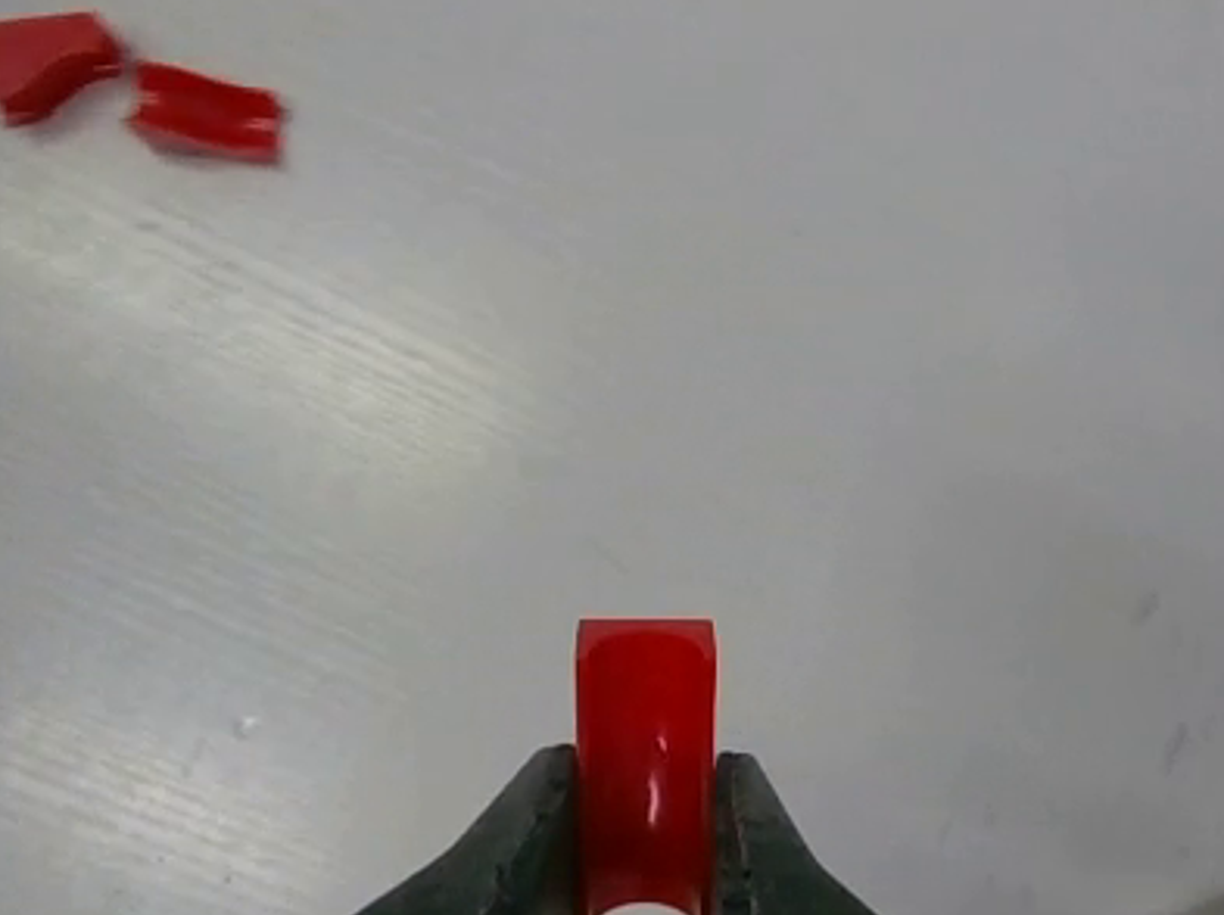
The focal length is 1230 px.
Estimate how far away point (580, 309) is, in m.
0.31
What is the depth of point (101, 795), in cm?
31.0
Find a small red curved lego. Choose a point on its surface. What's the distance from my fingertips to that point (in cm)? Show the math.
Where the fingertips would meet: pixel (647, 780), depth ~ 14.9 cm
Small red curved lego: pixel (643, 667), depth ~ 13.6 cm
Ahead = object depth - fingertip depth = 13.6 - 14.9 = -1.3 cm
Right of the fingertips ~ 0.0 cm
Down from the fingertips ~ -1.4 cm
Total distance = sqrt(ahead**2 + right**2 + down**2) = sqrt((-1.3)**2 + 0.0**2 + (-1.4)**2) = 1.9 cm
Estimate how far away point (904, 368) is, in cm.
31.6
